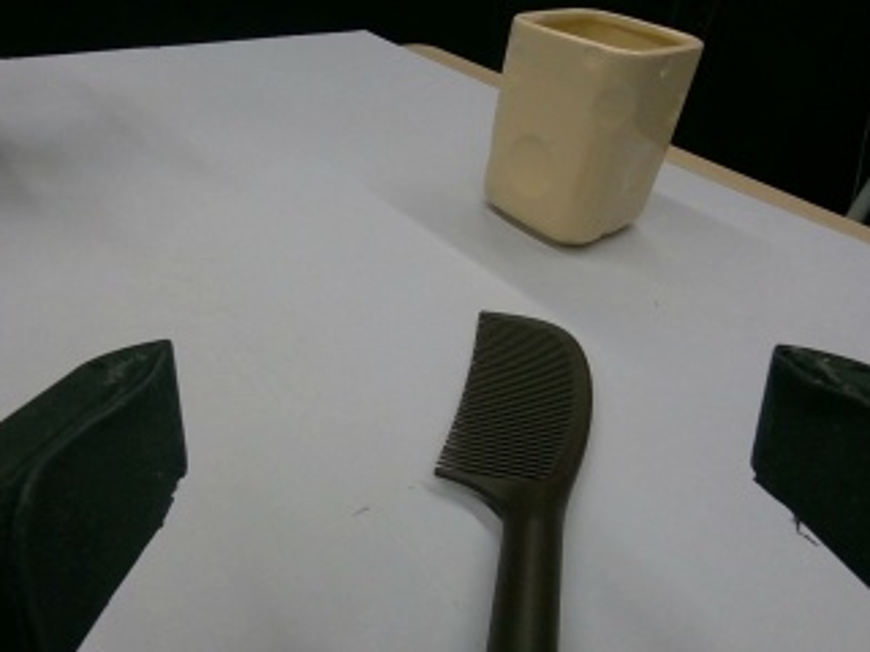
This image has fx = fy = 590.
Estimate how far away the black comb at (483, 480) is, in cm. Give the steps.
True size ~ 4.6 cm
Edges: (435, 473), (570, 493)
Size in the image = sqrt((570 - 435)**2 + (493 - 473)**2) = 136 px
Depth = focal length * true size / size in the image = 590 * 4.6 / 136 = 20.0 cm
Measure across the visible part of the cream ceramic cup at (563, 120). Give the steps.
True size ~ 9.4 cm
Edges: (498, 102), (663, 149)
Size in the image = sqrt((663 - 498)**2 + (149 - 102)**2) = 172 px
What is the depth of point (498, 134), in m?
0.338
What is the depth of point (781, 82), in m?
1.421
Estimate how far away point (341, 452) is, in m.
0.214
